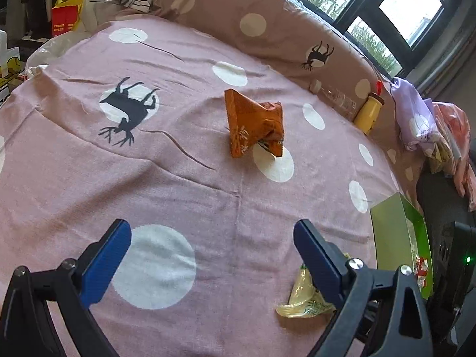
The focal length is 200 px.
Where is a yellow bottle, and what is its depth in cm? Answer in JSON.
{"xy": [369, 110], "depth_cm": 49.1}
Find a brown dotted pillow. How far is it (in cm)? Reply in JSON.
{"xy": [247, 14], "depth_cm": 41.5}
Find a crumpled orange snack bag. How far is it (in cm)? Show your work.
Position in the image: (255, 123)
Edge pixels: (228, 124), (283, 120)
Span in the image = √((283 − 228)² + (124 − 120)²) = 55 px
Physical span ≈ 6.6 cm
Depth = focal length × physical span / span in the image = 200 × 6.6 / 55 = 24.0 cm
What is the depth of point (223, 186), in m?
0.206
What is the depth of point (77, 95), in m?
0.177
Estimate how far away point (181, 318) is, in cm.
12.0
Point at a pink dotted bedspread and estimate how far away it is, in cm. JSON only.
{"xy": [181, 186], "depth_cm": 18.7}
